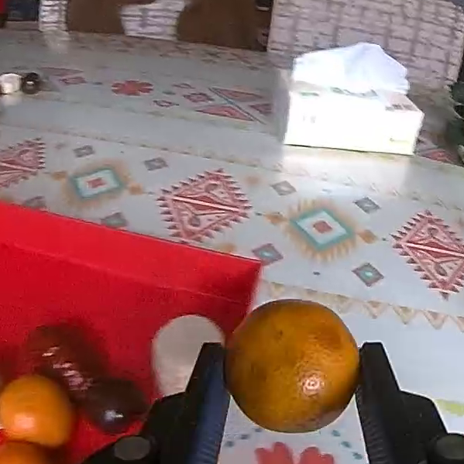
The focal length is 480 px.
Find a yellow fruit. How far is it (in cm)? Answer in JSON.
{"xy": [293, 359], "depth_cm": 10.2}
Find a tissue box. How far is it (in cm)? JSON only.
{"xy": [311, 114], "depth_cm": 43.6}
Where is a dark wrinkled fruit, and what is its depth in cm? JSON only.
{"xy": [112, 404], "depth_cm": 19.0}
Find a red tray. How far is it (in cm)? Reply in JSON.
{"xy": [22, 267], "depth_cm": 26.8}
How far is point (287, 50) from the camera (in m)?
0.909
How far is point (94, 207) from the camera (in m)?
0.336
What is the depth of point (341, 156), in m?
0.462
